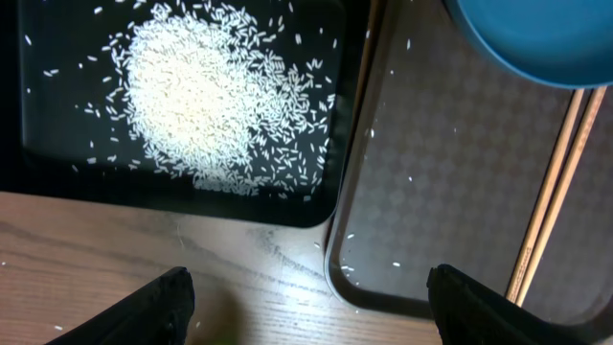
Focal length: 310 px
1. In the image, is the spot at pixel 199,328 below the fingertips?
yes
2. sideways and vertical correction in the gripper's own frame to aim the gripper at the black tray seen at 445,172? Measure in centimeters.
right 11.9 cm; down 4.6 cm
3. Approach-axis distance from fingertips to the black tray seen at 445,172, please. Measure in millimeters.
roughly 171 mm
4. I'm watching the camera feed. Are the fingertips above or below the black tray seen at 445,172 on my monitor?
below
